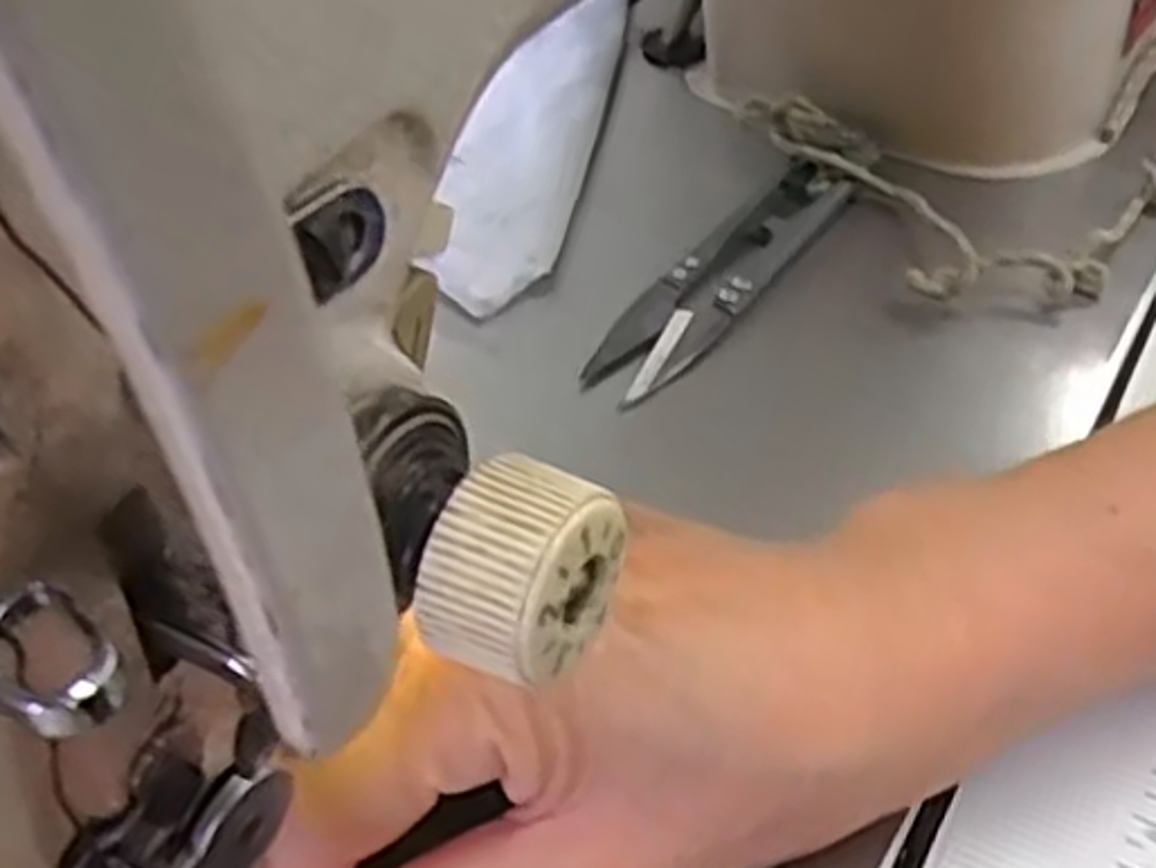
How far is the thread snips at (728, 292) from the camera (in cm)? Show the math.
Endpoints: (585, 388), (812, 163)
Physical size ≈ 7.7 cm
Size in the image = √((812 - 585)² + (388 - 163)²) = 320 px
Focal length ≈ 1370 px
Depth = focal length · physical size / size in the image = 1370 · 7.7 / 320 = 33.0 cm
